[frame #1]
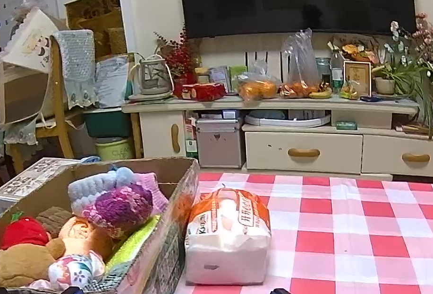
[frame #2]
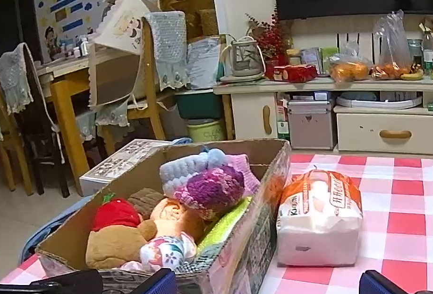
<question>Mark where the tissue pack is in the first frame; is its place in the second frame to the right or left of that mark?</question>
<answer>right</answer>
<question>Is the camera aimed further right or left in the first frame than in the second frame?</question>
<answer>right</answer>
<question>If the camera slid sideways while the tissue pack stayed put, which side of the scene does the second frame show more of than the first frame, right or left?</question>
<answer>left</answer>
